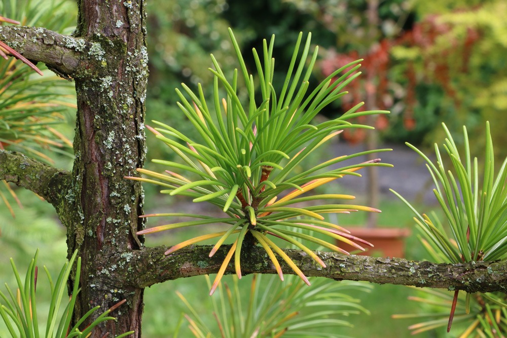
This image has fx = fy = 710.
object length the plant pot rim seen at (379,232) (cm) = 37
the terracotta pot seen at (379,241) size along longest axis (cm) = 38
